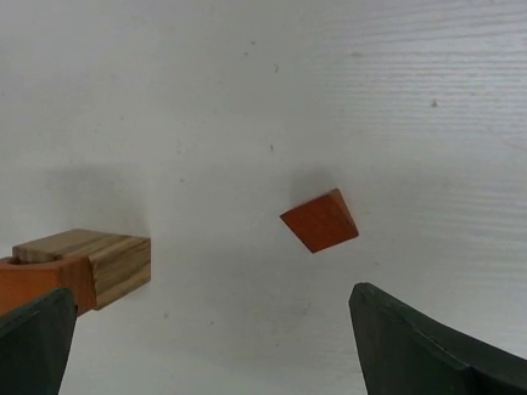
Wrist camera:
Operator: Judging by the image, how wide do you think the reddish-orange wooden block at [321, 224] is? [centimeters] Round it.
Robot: approximately 3 cm
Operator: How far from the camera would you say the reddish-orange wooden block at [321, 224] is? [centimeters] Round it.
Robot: approximately 26 cm
